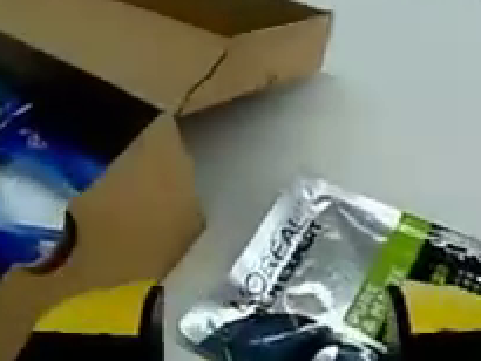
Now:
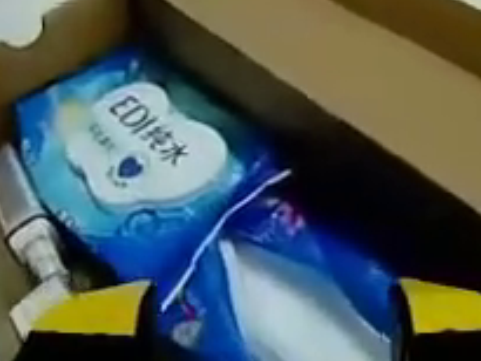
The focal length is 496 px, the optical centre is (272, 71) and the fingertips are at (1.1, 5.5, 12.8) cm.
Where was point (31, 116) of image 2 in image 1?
out of view
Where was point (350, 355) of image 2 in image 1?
[53, 205]
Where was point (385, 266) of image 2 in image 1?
[92, 154]
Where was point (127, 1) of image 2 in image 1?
out of view
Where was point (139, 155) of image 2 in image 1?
out of view
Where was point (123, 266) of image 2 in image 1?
out of view
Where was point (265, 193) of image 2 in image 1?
[15, 124]
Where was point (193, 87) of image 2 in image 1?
out of view
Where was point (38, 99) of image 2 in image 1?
out of view
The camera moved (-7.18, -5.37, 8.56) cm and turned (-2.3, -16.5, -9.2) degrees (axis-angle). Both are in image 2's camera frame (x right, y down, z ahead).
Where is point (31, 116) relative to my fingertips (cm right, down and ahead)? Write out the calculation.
Same point in image 1: out of view, so can't triangulate
Estimated depth ≈ 28.9 cm
Right of the camera ≈ -15.3 cm
Down from the camera ≈ 2.9 cm
Offset = (right, down, depth) − fingertips = (-15.3, 2.9, 28.9) − (1.1, 5.5, 12.8) = (-16.4, -2.6, 16.1) cm
Between the fingers? no
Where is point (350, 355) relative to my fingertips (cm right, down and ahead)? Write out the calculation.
Same point in image 1: (53, 205)
Lens distortion: too large to triangulate
Estimated depth ≈ 15.2 cm
Right of the camera ≈ 2.8 cm
Down from the camera ≈ 10.0 cm
Offset = (right, down, depth) − fingertips = (2.8, 10.0, 15.2) − (1.1, 5.5, 12.8) = (1.7, 4.5, 2.4) cm
Between the fingers? no
